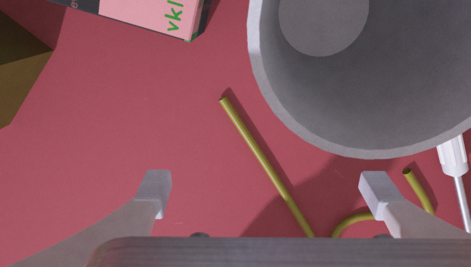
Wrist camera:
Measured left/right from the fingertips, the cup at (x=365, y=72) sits 4cm right.
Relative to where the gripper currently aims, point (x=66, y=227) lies 13cm left and 9cm down.
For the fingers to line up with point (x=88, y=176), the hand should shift 11cm left.
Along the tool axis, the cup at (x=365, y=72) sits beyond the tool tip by 4cm.
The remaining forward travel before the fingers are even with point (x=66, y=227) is 7cm.
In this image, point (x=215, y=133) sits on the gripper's left.
